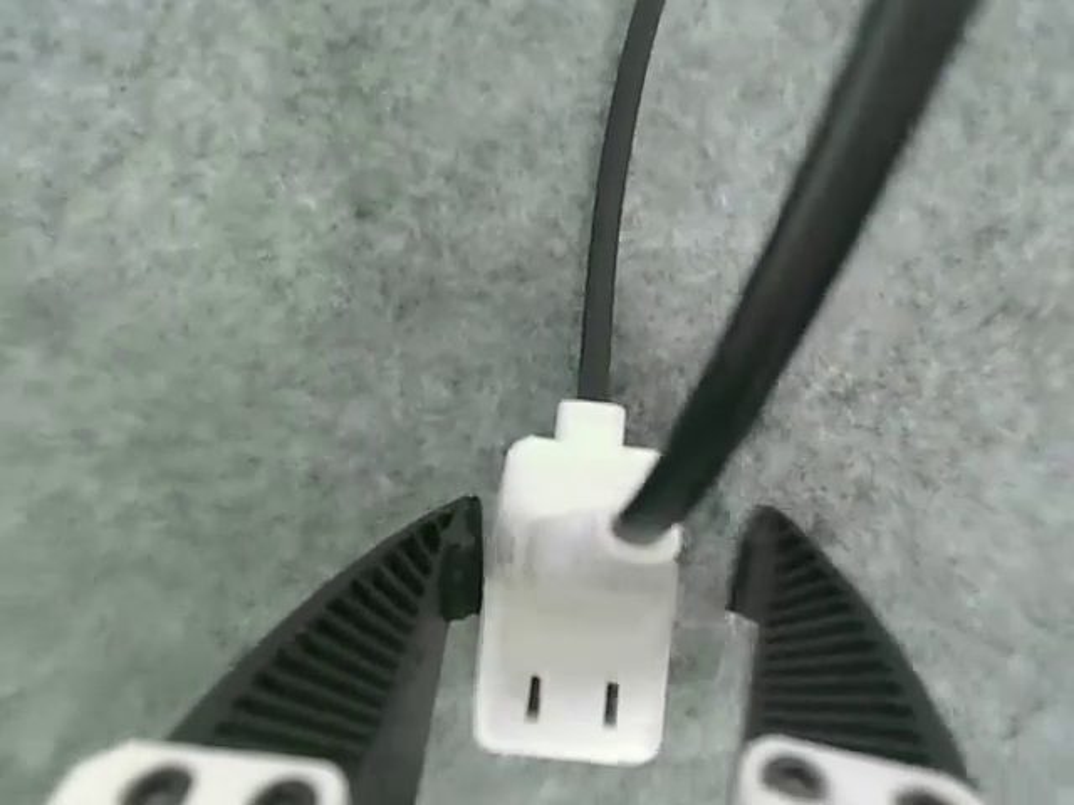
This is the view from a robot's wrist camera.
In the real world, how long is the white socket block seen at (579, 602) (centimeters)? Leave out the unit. 5.8
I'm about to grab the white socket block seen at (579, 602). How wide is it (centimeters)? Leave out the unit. 3.1
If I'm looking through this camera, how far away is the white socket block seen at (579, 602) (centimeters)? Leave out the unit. 12.1
